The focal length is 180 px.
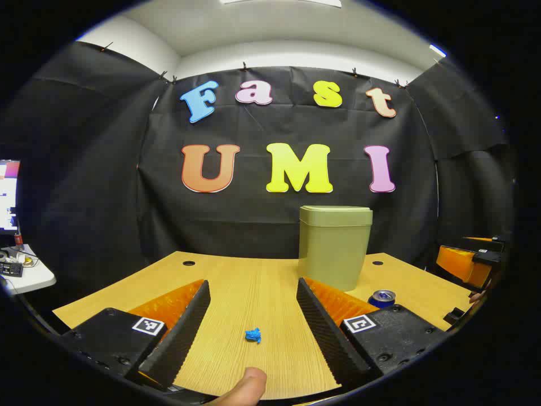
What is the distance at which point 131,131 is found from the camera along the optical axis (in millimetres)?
695

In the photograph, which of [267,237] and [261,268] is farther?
[267,237]

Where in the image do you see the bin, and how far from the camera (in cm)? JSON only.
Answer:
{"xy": [334, 246], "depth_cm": 45.1}

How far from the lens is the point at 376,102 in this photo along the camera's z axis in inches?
33.34

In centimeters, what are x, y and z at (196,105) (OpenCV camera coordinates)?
(-43.5, -68.8, 88.7)

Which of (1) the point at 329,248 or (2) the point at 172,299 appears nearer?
(2) the point at 172,299

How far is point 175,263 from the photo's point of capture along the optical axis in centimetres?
61.8

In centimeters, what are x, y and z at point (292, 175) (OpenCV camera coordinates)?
(11.4, -15.9, 89.4)

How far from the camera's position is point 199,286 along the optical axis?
124 mm

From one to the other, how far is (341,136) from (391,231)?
2.160 ft

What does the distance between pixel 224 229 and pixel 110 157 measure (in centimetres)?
72.4

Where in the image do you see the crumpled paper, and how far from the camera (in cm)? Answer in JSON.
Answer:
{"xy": [253, 336], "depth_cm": 24.8}

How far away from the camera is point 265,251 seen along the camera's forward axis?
84.4cm

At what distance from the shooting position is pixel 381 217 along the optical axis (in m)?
0.831

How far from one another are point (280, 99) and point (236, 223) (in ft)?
2.836

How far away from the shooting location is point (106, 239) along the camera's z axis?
0.564m

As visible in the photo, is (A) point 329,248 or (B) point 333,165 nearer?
(A) point 329,248

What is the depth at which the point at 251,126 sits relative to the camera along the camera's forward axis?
0.905m

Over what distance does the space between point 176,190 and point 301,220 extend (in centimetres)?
64.1
